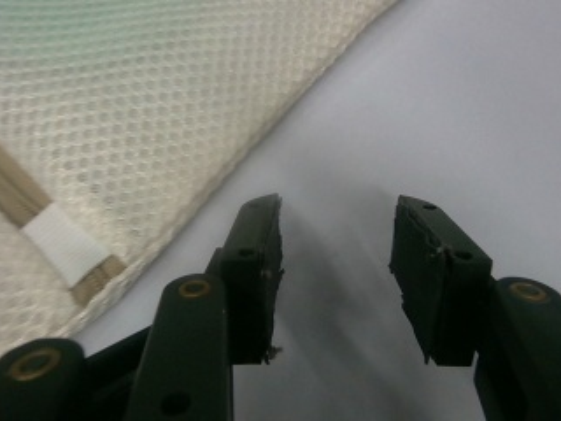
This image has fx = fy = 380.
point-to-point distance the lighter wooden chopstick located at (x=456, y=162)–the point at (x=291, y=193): not in this picture
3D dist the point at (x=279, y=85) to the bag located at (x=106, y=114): 6 cm
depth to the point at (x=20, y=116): 12 cm
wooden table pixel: no wooden table visible
